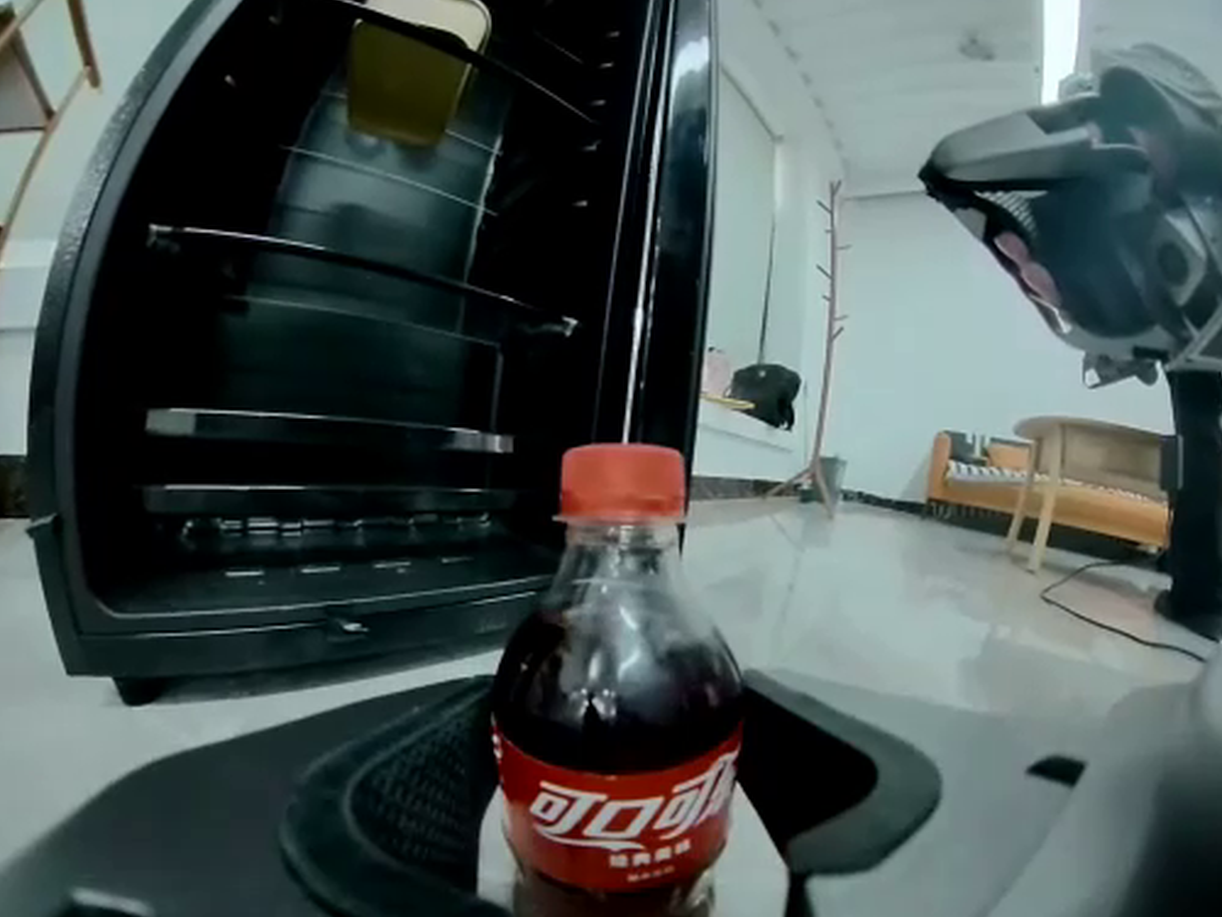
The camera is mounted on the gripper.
Query: Edge to edge, how wide is the red cap (inches)? Tell me briefly.
Result: Probably around 0.9 inches.
Query: In terms of distance to the camera, which is greater: the black fridge or the red label? Tell me briefly.
Result: The black fridge is further.
Query: In this picture, how far from the camera is the red cap (inches)? Tell me briefly.
Result: Approximately 4.1 inches.
Query: What is the maximum extent of the red cap (inches)? Tell me briefly.
Result: Around 1.4 inches long.
